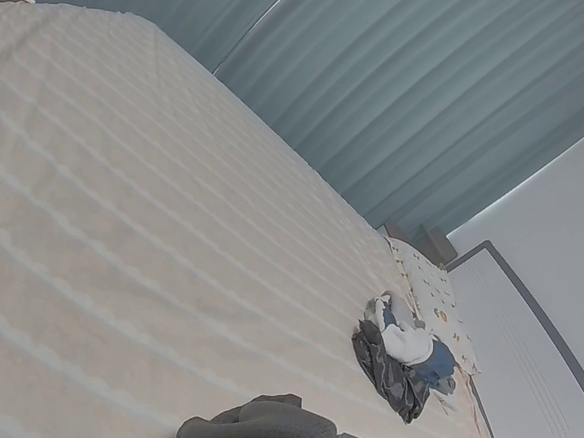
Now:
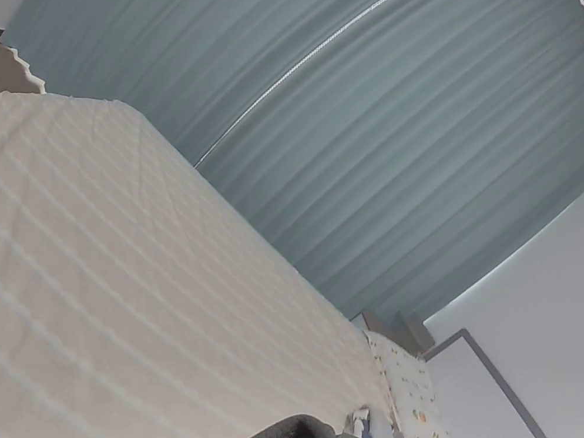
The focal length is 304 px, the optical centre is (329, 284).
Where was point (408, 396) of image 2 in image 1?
[429, 296]
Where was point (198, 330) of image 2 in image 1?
[220, 197]
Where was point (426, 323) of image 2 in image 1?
[449, 237]
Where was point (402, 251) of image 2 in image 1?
[426, 160]
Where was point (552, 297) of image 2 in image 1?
[578, 211]
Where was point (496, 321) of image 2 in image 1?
[521, 234]
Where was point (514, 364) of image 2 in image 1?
[537, 275]
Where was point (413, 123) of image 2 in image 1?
[436, 27]
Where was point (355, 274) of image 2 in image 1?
[377, 183]
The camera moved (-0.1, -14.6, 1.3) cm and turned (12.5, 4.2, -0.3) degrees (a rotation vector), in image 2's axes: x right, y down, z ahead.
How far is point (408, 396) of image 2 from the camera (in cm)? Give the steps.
In image 1: (429, 296)
Lens distortion: too large to triangulate
Depth: about 120.5 cm
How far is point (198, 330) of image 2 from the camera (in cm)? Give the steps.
In image 1: (220, 197)
Lens distortion: too large to triangulate
Depth: about 60.2 cm
